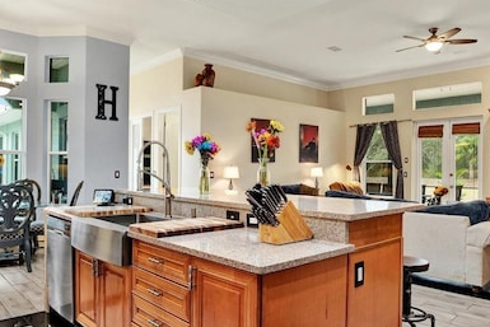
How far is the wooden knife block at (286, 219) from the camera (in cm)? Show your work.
Opposite edges: (261, 242), (300, 213)
Physical span ≈ 25.3 cm
Apparent span = √((300 - 261)² + (242 - 213)²) = 49 px
Focal length ≈ 400 px
Distance = focal length × physical span / apparent span = 400 × 25.3 / 49 = 206.5 cm
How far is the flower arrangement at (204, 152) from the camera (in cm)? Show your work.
Opposite edges: (187, 140), (211, 160)
Physical span ≈ 27.1 cm
Apparent span = √((211 - 187)² + (160 - 140)²) = 31 px
Distance = focal length × physical span / apparent span = 400 × 27.1 / 31 = 349.7 cm
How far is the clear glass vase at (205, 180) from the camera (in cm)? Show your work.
Opposite edges: (205, 162), (204, 195)
Physical span ≈ 29.1 cm
Apparent span = √((205 - 204)² + (195 - 162)²) = 33 px
Distance = focal length × physical span / apparent span = 400 × 29.1 / 33 = 352.7 cm
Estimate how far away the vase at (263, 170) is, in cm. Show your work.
Opposite edges: (262, 155), (262, 185)
Physical span ≈ 24.5 cm
Apparent span = 185 - 155 = 30 px
Distance = focal length × physical span / apparent span = 400 × 24.5 / 30 = 326.7 cm
